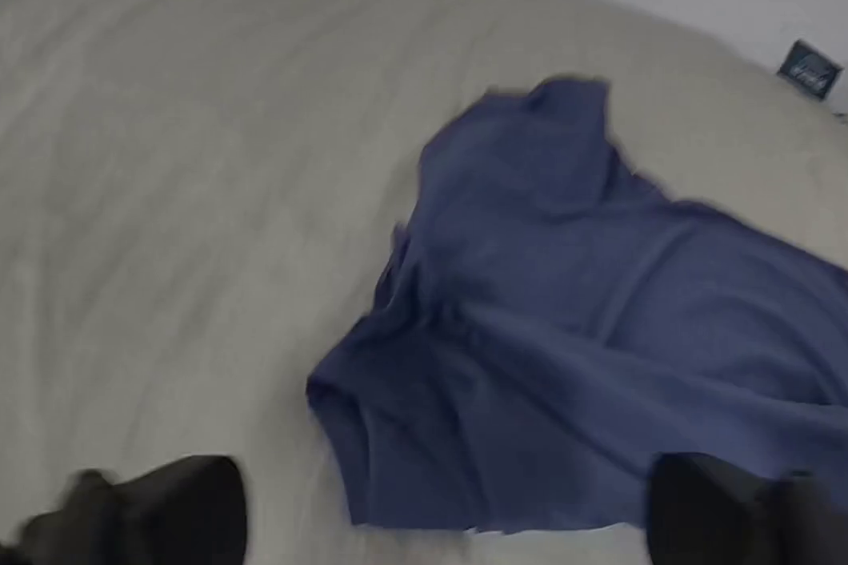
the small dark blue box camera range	86.3 cm
